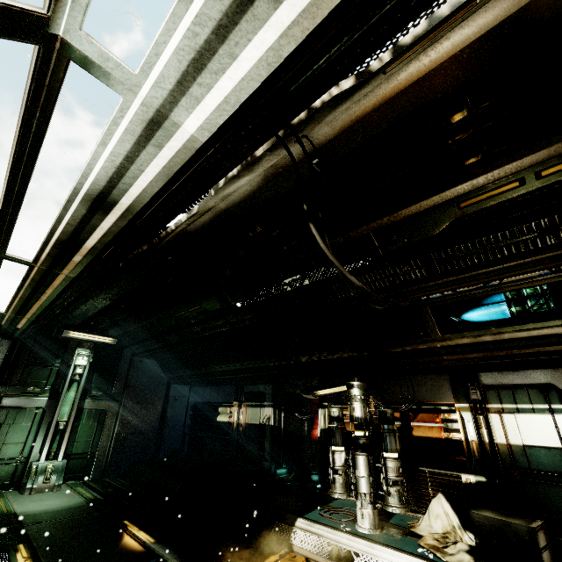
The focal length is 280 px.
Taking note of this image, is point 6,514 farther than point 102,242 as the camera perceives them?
Yes

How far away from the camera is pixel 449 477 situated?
541 centimetres

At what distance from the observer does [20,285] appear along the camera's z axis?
187 inches

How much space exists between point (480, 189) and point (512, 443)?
15.2 feet

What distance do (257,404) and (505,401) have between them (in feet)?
22.2

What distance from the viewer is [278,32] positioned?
1463 millimetres

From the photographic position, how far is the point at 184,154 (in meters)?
2.18

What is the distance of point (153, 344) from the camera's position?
9.70m

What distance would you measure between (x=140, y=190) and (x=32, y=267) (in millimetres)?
2863

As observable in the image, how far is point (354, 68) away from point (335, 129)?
78cm

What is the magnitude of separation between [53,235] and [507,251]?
5516 mm

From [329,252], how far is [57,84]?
2.08m

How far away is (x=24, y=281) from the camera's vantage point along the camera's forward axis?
4.57 m

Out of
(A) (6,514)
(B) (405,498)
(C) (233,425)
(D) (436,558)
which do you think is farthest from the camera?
(C) (233,425)

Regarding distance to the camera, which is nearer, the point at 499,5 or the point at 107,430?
the point at 499,5

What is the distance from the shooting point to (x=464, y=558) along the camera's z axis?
3.91 m

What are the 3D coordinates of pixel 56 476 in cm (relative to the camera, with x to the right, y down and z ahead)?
(-649, 565, 812)

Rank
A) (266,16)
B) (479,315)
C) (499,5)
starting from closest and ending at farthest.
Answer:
1. (266,16)
2. (499,5)
3. (479,315)

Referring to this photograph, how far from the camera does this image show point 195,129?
6.53ft

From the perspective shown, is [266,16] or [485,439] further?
[485,439]

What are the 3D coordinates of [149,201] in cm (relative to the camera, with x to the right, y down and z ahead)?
(-126, -76, 270)

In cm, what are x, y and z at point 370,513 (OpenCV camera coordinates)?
(152, 397, 480)

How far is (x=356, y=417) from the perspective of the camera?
5.43m
